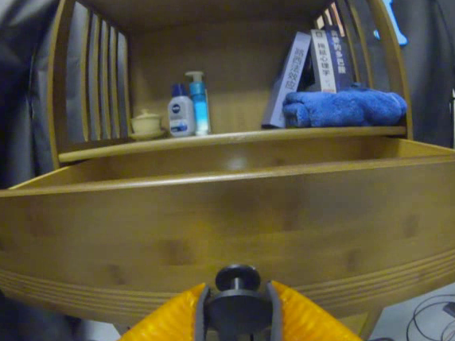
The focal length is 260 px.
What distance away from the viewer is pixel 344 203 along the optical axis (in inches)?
5.60

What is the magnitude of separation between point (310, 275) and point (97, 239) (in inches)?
5.69

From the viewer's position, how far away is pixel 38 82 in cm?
62.6

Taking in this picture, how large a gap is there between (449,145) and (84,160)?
119.0 cm

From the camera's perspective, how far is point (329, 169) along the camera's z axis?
0.458 feet

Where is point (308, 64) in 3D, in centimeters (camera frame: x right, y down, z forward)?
(17.8, -27.5, 51.9)

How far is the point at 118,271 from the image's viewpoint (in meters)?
0.159

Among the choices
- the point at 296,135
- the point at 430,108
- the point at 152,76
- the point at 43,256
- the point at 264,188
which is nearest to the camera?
the point at 264,188

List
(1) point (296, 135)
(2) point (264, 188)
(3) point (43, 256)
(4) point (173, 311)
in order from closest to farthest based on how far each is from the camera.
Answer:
(4) point (173, 311) < (2) point (264, 188) < (3) point (43, 256) < (1) point (296, 135)

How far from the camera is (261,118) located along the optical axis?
668 millimetres

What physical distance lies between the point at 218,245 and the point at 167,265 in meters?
0.039

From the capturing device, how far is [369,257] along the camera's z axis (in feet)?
0.494

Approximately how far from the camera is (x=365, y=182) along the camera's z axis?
13.9 centimetres

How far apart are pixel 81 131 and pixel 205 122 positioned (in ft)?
1.344

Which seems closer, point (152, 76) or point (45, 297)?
point (45, 297)

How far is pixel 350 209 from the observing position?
5.63 inches

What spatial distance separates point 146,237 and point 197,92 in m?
0.508

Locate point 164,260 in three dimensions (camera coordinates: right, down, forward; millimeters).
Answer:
(-41, 65, 153)

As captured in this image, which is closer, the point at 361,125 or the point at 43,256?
the point at 43,256

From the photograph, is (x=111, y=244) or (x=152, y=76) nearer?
(x=111, y=244)

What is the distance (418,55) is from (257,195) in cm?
102.4

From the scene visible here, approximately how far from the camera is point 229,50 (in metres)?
0.641

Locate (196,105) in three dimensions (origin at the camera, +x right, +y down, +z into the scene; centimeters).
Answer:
(-7.5, -17.7, 59.6)
